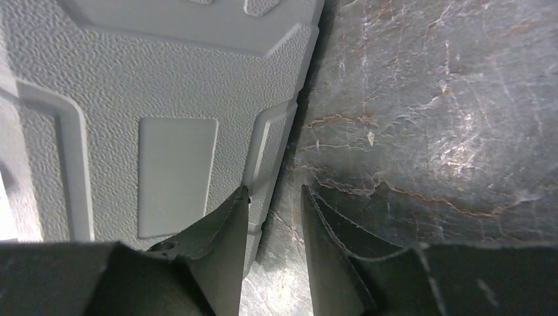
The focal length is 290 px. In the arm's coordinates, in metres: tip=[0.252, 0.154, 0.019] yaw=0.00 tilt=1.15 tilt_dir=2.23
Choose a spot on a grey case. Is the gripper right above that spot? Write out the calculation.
Grey case: at (152, 85)
Going straight down, the gripper lands at: (299, 188)
Gap right in the image ≈ 0.008 m (as if seen from straight overhead; perspective puts the point's pixel left of the landing spot)
Gap up in the image ≈ 0.048 m
Image right, in the arm's axes = (cos(yaw), sin(yaw)) = (cos(0.00), sin(0.00)) = (1.000, 0.000)
Image up, in the arm's axes = (-sin(yaw), cos(yaw)) = (0.000, 1.000)
Move = gap right * image right + gap up * image up = 0.008 * (1.000, 0.000) + 0.048 * (0.000, 1.000) = (0.008, 0.048) m
Goal = tip + move = (0.252, 0.154) + (0.008, 0.048) = (0.260, 0.202) m
Distance to move = sqrt(0.008^2 + 0.048^2) = 0.049 m
Lined up (within 0.02 m)? 0.049 >= 0.02, so no
